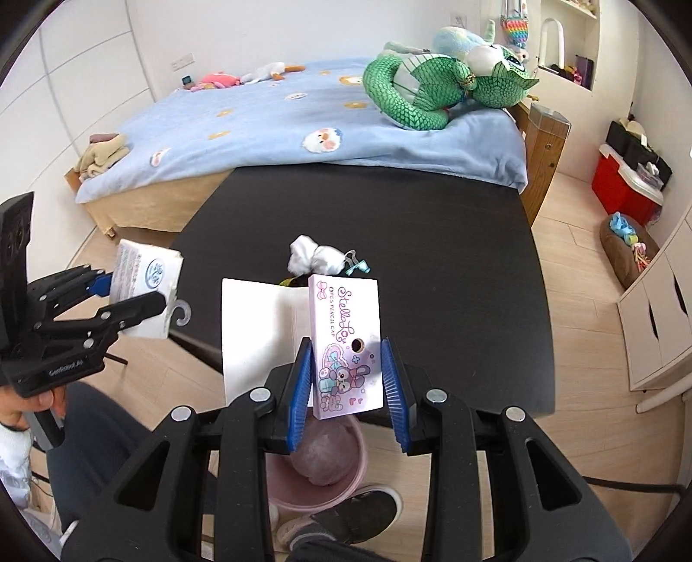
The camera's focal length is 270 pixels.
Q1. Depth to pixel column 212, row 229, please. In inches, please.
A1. 16.0 in.

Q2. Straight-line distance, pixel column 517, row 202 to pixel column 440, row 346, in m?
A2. 0.311 m.

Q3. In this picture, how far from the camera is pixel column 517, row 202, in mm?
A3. 378 mm.

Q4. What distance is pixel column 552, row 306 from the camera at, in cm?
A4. 65.2 cm.

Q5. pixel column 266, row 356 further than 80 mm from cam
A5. Yes.

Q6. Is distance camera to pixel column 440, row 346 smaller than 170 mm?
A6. No.

